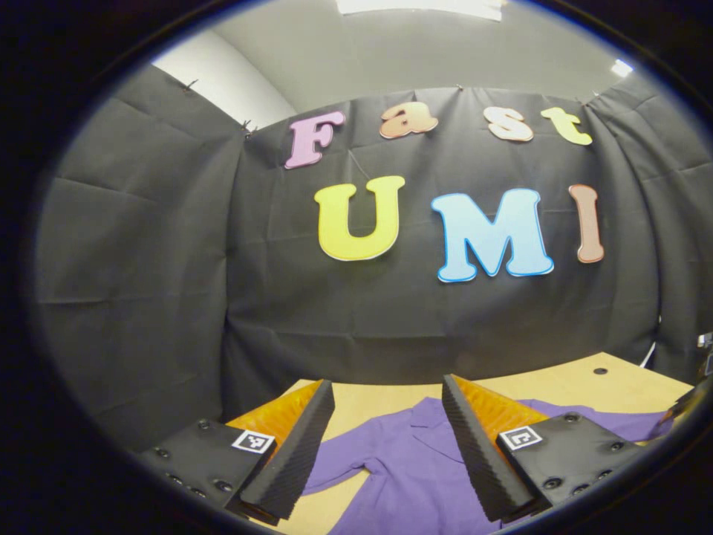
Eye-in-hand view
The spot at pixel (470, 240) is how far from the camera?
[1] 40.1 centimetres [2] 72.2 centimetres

2

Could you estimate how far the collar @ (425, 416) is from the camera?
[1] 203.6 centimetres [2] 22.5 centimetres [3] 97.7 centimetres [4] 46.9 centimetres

4

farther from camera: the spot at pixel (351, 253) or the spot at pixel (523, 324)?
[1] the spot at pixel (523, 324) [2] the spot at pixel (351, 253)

2

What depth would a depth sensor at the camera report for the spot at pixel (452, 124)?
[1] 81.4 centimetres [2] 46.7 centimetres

1

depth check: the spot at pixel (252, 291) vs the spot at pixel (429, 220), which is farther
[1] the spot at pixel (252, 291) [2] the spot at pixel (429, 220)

1

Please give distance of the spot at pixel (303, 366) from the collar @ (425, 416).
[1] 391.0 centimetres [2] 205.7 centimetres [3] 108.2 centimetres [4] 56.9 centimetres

4

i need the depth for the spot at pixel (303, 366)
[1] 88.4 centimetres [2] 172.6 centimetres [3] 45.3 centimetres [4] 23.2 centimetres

1

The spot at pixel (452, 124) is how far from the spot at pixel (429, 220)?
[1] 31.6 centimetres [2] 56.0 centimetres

2

